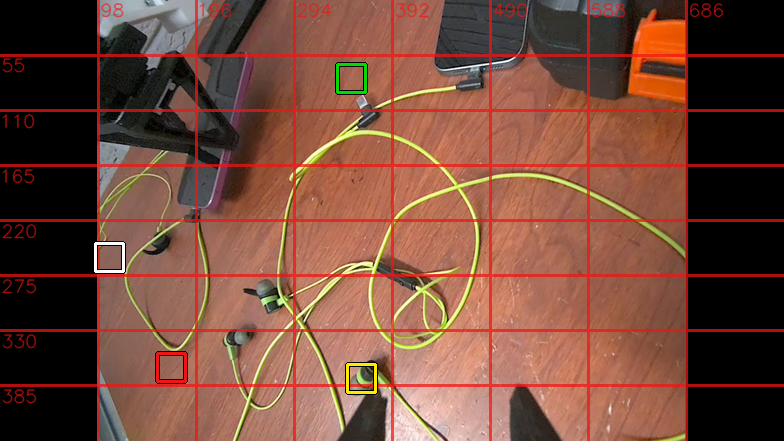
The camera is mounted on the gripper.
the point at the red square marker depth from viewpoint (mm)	340
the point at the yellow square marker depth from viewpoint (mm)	214
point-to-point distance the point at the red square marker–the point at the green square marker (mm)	288
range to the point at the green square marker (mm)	309
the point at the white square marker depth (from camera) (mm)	455
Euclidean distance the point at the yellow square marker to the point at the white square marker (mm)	390
